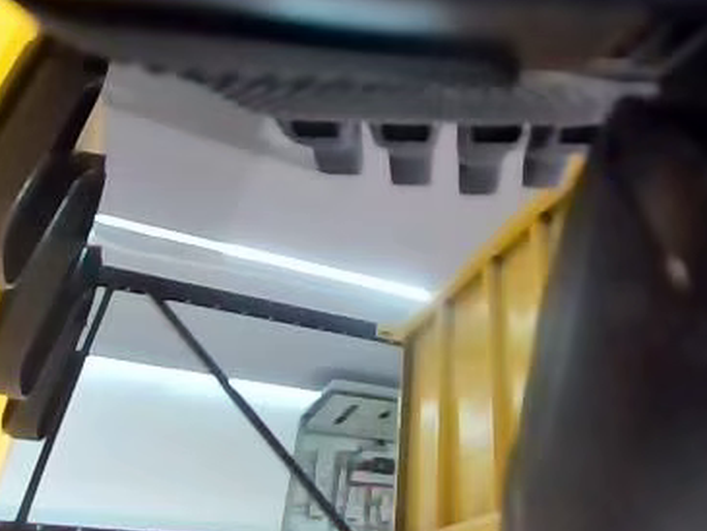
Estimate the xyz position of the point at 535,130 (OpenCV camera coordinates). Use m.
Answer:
(0.031, -0.023, 0.095)

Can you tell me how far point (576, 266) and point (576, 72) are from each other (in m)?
0.019

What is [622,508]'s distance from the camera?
53 mm

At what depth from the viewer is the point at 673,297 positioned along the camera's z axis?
0.148 feet

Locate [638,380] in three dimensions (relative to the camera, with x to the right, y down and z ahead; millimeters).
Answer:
(26, 11, 49)

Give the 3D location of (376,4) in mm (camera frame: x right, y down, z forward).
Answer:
(2, -20, 45)

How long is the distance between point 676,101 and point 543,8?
0.015 meters

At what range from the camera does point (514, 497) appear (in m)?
0.070

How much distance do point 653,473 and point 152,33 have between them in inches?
2.32

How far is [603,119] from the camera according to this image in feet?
0.191

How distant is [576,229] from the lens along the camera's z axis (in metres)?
0.056

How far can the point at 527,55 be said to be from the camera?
0.157 ft

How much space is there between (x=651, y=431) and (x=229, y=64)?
5.1 centimetres

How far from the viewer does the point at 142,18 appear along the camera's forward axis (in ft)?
0.166

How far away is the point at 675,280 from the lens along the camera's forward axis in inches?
1.76

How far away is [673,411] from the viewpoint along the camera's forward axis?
4.7 cm

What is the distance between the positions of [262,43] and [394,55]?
1.1 cm
